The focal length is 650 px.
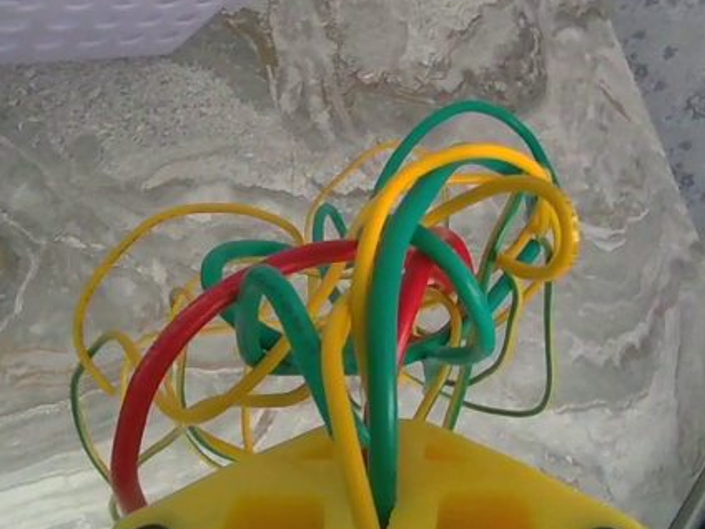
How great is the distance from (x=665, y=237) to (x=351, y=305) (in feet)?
1.689

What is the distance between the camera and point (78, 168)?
0.233m

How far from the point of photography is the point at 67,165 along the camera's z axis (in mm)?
230

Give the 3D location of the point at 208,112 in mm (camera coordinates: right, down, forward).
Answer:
(-60, -64, 272)

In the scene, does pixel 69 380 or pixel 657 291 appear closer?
pixel 69 380

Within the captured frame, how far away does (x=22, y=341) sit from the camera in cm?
21.0

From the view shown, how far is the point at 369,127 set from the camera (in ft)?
1.090

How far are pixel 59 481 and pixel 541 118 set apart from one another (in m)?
0.363

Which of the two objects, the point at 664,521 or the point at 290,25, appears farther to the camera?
the point at 664,521

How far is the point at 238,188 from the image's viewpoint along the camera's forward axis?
10.78 inches

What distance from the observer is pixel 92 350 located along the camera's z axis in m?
0.221

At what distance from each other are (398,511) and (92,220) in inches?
7.66

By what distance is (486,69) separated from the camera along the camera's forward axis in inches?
16.27

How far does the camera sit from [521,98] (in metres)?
0.430

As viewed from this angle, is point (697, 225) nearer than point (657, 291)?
No

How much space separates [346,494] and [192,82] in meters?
0.237

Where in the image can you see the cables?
[388,316]

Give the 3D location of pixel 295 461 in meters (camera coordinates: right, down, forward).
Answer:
(-0.007, 0.023, 0.080)
